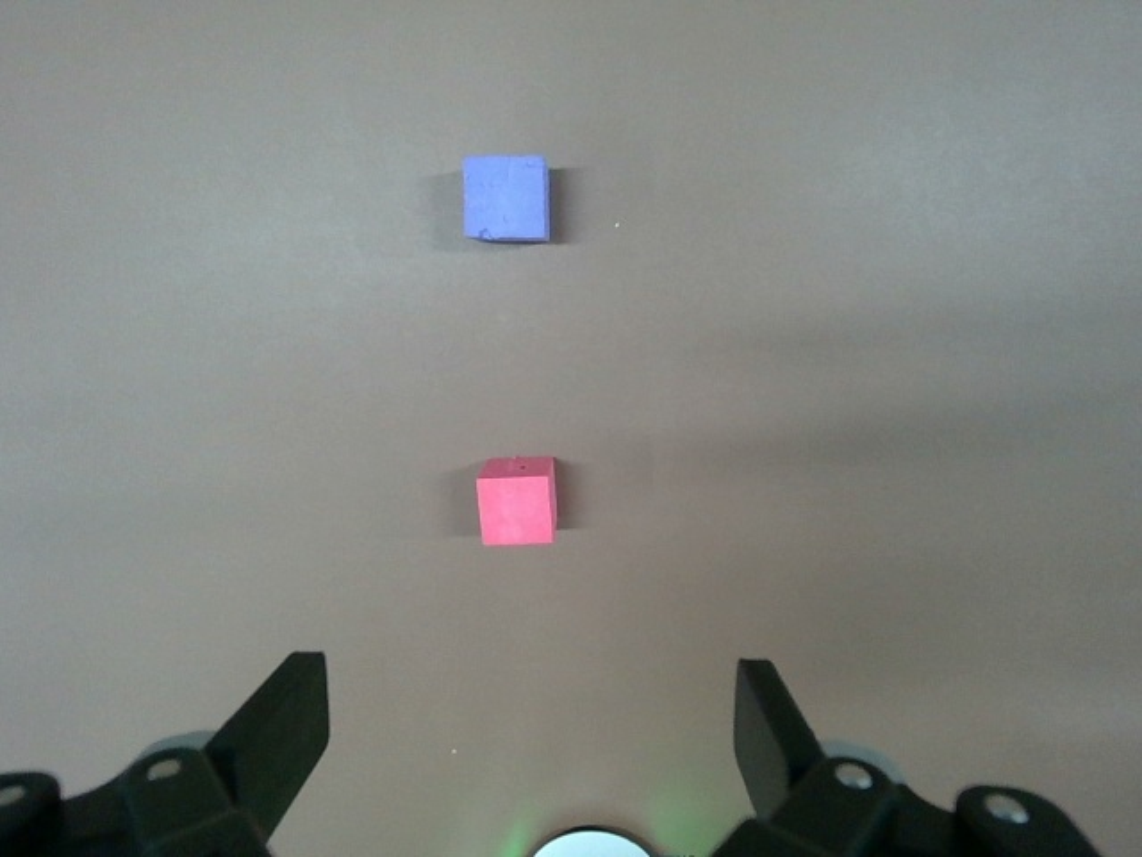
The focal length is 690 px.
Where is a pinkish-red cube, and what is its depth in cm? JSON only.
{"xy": [514, 502], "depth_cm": 57.3}
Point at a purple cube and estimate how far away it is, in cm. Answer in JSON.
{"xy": [504, 199], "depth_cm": 51.8}
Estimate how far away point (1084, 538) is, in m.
0.626
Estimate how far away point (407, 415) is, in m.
0.618
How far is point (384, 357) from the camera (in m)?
0.607
